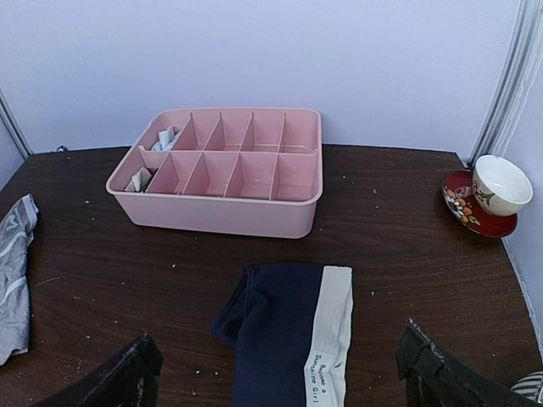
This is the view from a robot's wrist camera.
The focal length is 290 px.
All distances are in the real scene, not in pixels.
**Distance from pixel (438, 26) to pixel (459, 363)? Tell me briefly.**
That's roughly 19.9 inches.

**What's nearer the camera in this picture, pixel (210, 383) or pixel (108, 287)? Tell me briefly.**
It looks like pixel (210, 383) is nearer.

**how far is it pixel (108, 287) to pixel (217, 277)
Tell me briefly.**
Somewhere around 6.4 inches.

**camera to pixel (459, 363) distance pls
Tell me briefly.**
Roughly 2.5 inches.

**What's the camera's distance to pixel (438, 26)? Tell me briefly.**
Roughly 14.4 inches from the viewpoint.

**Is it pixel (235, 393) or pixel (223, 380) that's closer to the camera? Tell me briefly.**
Pixel (235, 393), I think.

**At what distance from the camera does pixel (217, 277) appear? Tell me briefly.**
Somewhere near 14.2 inches.

